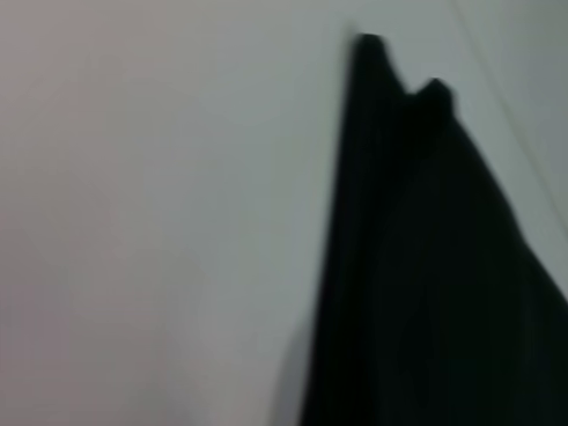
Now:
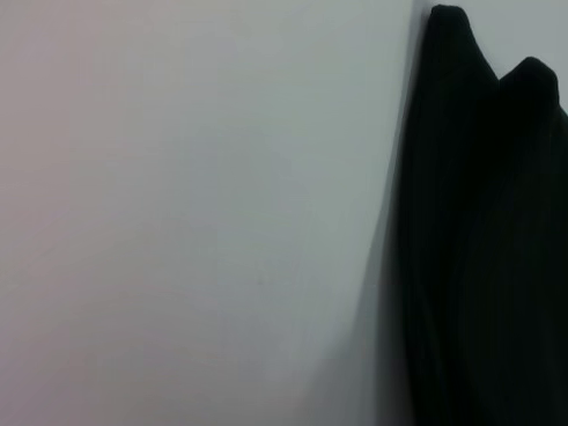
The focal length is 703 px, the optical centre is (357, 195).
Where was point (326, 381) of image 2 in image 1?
[274, 309]
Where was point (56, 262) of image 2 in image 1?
[99, 201]
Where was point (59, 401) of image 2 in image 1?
[104, 296]
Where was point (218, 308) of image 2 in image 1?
[201, 247]
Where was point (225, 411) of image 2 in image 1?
[207, 320]
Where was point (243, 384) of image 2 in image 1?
[218, 303]
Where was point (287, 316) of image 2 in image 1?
[247, 259]
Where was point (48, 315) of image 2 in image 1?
[95, 237]
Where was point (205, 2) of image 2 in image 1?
[187, 24]
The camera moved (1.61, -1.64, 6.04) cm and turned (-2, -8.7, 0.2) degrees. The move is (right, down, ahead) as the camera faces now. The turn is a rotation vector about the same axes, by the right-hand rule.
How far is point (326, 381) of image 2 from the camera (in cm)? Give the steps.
Match in image 1: (274, 309)
Lens distortion: small
Corrected for the turn = (274, 309) rotated by (2, 8.7, -0.2) degrees = (382, 283)
Disparity in y = 283 - 381 = -98 px
Pixels from centre = 283 - 195 = 88 px
Depth = (focal length * move down - pixels from centre * move ahead) / disparity = (703 * (-1.64) - 88 * 6.04) / (-98) = (-1152.92 - 531.52) / (-98) = -1684.44 / (-98) = 17.2 cm
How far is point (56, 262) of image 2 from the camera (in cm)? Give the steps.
Match in image 1: (99, 201)
Lens distortion: small
Corrected for the turn = (99, 201) rotated by (2, 8.7, -0.2) degrees = (215, 177)
Disparity in x = 215 - 56 = 159 px
Pixels from centre = 215 - 357 = -142 px
Depth = (focal length * move right - pixels from centre * move ahead) / disparity = (703 * 1.61 - (-142) * 6.04) / 159 = (1131.83 - (-857.68)) / 159 = 1989.51 / 159 = 12.5 cm
